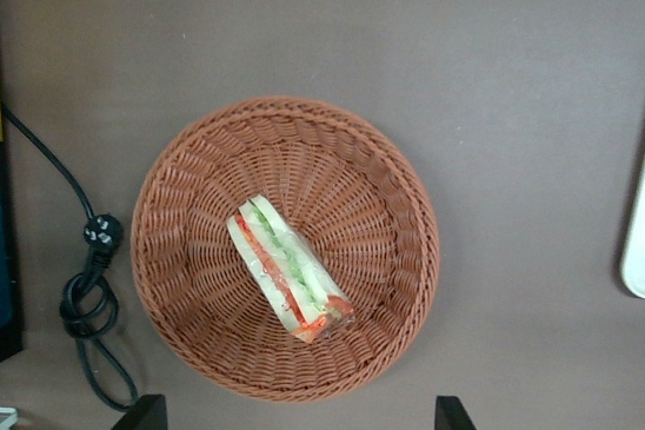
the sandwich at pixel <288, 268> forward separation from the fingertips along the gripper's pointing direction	23 cm
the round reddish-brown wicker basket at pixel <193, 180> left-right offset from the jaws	Left: 13 cm
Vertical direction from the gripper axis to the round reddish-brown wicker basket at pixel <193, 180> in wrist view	Up
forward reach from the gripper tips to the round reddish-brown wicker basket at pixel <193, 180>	31 cm
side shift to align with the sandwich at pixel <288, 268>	Left: 3 cm
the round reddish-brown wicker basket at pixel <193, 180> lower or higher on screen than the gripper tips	Higher
